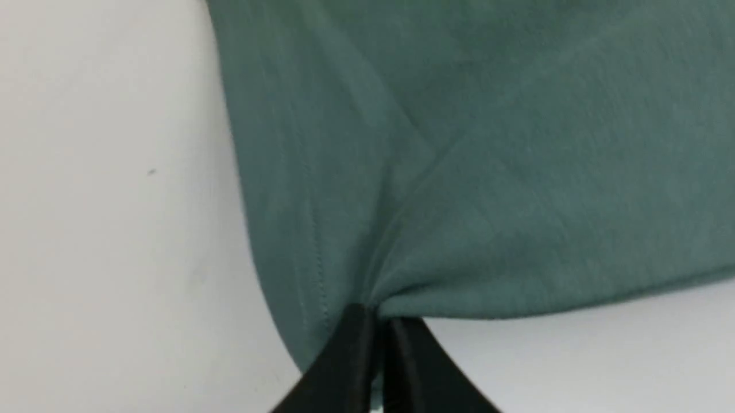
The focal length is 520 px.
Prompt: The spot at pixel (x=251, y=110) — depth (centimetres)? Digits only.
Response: 19.6

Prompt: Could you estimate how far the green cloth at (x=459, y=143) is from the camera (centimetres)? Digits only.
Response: 17.2

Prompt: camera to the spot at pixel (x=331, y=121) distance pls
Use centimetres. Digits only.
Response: 18.6

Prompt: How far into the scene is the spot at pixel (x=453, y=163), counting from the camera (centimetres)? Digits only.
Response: 17.2

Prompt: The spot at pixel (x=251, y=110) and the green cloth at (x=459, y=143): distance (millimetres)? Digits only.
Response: 79

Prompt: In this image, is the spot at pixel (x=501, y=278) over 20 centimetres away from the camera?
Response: Nope

